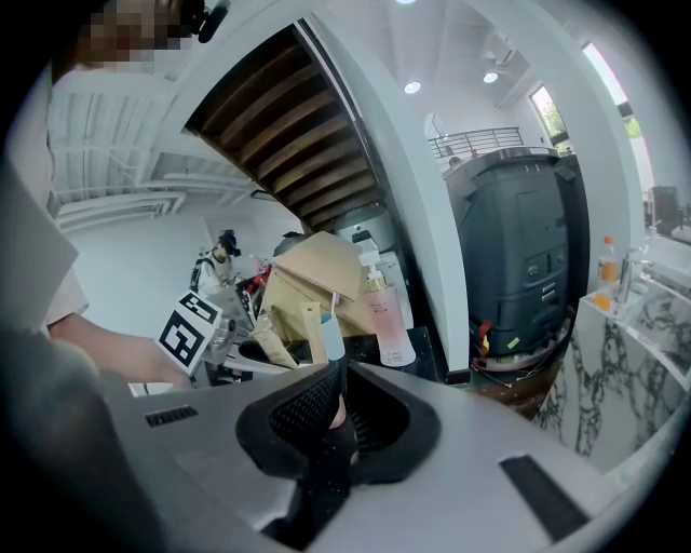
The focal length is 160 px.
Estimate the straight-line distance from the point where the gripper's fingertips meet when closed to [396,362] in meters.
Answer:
0.282

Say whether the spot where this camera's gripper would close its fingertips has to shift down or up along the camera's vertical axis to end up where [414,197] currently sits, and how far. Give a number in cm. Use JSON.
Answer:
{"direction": "up", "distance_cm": 41.8}

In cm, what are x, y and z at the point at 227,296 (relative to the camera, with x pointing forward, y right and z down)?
(86.1, -72.1, 10.9)

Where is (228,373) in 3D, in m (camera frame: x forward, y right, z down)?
(0.174, -0.160, 0.128)

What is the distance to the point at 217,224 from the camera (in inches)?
91.55

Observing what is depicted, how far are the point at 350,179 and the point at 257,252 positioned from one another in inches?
89.71

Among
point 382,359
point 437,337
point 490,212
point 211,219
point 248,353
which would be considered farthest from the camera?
point 211,219

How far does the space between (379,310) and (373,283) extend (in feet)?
0.178

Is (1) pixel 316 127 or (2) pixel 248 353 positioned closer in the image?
(2) pixel 248 353

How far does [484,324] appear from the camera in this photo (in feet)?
2.118

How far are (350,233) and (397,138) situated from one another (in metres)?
0.992

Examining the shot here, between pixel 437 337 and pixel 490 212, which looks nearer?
pixel 490 212

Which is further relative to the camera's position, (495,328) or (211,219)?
(211,219)

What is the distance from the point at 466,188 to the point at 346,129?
1441 millimetres

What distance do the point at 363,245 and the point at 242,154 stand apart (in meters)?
1.661

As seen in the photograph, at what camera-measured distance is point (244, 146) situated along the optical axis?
4.257 ft

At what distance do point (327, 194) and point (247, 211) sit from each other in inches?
75.94

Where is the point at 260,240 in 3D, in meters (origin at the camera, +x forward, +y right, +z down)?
(3.178, -1.806, -0.813)

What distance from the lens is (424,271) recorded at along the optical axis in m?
1.113

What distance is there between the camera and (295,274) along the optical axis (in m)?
0.444

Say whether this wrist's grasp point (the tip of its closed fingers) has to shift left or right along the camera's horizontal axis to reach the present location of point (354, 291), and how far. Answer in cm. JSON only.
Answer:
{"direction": "right", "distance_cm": 3.4}

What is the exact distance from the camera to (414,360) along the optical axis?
1.090 ft

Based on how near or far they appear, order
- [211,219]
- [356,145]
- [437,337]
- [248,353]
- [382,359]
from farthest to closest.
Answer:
[211,219] > [356,145] > [437,337] > [382,359] > [248,353]

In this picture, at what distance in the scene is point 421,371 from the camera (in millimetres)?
299

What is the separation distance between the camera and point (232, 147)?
1.229 m

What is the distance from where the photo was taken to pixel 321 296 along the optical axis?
498 mm

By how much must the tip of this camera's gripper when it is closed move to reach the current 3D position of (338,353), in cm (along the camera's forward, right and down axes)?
(31.7, -1.3, 15.3)
